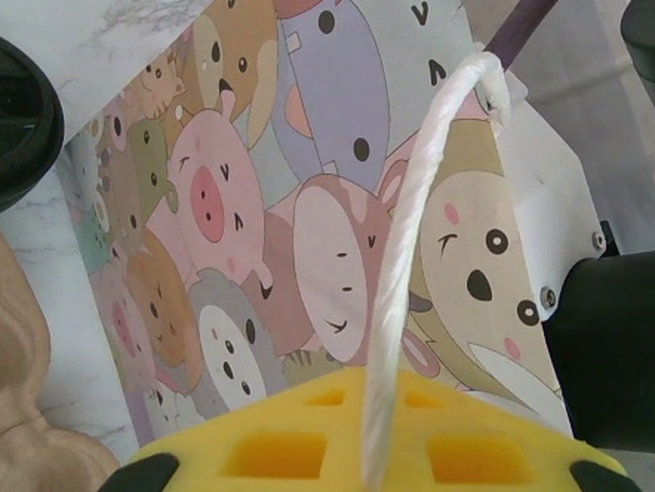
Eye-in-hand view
Estimate, in the real 3D scene, the distance from the spot at pixel column 307, row 351 to the spot at pixel column 501, row 460. A rough figure will do.

4 inches.

Of the spot at pixel column 489, row 469 and the spot at pixel column 455, row 217, which has the smaller depth?
A: the spot at pixel column 455, row 217
B: the spot at pixel column 489, row 469

B

Which is nearer to us in this shot, the spot at pixel column 501, row 460 or the spot at pixel column 307, row 351?
A: the spot at pixel column 501, row 460
B: the spot at pixel column 307, row 351

A

Determine whether the spot at pixel column 424, row 461 or the spot at pixel column 343, row 62 is closer to the camera.
A: the spot at pixel column 424, row 461
B: the spot at pixel column 343, row 62

A

i need the depth for the spot at pixel column 509, row 386
A: 3 inches
B: 5 inches
C: 7 inches
D: 11 inches

B

